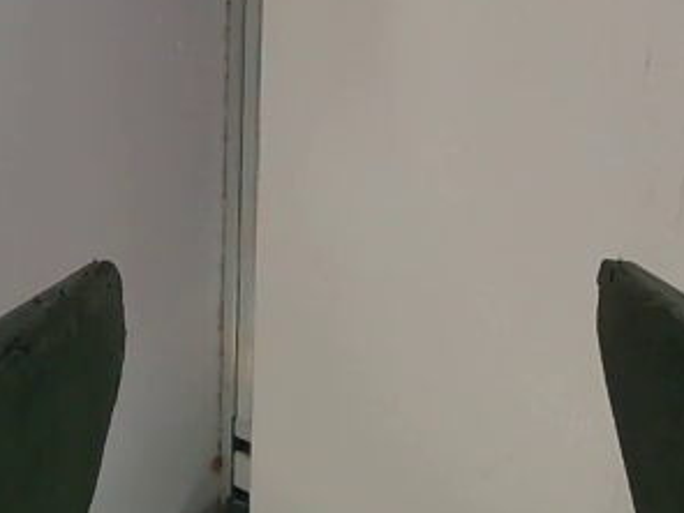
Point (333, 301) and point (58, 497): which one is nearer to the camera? point (58, 497)
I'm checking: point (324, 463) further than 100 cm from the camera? no
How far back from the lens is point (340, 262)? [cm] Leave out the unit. 41.0
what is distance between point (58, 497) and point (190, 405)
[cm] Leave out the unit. 41.8
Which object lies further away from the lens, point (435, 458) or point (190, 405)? point (190, 405)
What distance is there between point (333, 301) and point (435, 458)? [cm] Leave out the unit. 8.3
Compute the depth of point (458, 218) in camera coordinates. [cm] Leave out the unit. 36.7
